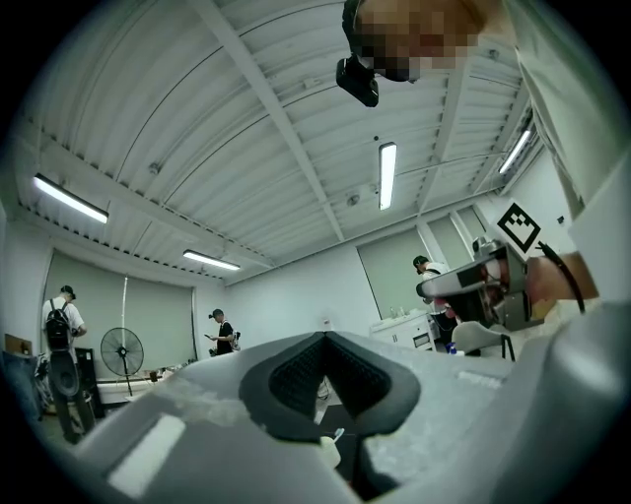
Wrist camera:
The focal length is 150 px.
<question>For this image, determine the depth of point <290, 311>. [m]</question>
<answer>3.23 m</answer>
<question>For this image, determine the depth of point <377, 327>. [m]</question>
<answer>2.24 m</answer>
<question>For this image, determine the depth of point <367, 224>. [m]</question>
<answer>3.02 m</answer>
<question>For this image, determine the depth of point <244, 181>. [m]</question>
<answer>1.52 m</answer>
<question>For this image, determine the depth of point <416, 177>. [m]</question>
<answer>2.03 m</answer>
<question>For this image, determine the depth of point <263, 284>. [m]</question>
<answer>3.65 m</answer>
